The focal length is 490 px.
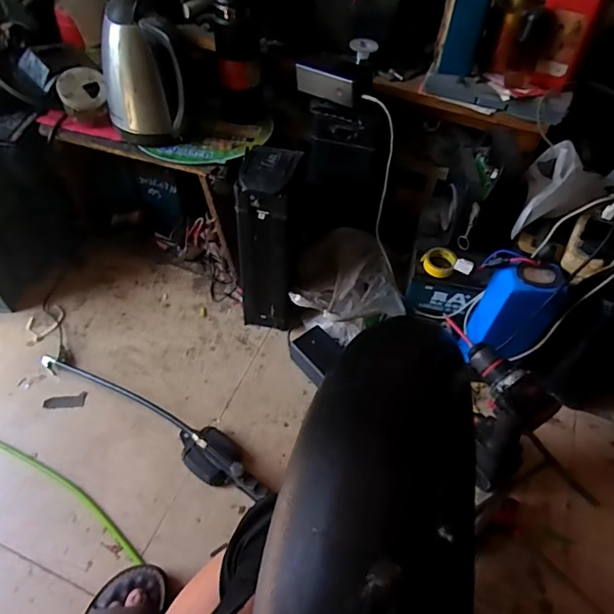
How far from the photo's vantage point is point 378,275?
2.982ft

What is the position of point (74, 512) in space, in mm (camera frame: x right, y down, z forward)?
(-369, 327, 780)

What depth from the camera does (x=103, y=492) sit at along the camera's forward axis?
0.801m

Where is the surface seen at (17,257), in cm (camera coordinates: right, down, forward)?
(-59.1, -10.2, 100.3)

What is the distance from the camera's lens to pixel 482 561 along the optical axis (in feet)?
2.478

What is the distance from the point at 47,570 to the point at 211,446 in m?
0.292

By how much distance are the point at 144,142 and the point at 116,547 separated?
0.687m

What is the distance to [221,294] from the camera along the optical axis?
1.056 meters

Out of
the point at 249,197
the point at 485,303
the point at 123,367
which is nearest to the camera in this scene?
the point at 249,197

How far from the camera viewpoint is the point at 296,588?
0.269 metres

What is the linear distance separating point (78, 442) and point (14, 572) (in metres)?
0.206

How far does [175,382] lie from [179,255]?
31.3 cm

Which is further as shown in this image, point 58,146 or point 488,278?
point 58,146

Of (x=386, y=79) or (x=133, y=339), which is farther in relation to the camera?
(x=133, y=339)

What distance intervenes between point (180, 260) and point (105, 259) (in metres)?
0.165

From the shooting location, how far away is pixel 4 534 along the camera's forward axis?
76.1cm

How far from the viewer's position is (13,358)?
0.932 metres

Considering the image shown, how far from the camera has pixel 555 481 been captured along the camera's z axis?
0.834 meters

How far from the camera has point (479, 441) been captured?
780mm

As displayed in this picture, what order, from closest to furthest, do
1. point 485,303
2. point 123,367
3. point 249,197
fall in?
point 249,197 < point 485,303 < point 123,367

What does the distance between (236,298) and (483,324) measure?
1.643 feet

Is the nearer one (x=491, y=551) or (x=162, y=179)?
(x=491, y=551)

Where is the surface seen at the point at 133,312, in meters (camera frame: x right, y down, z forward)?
(-0.363, 0.012, 1.030)
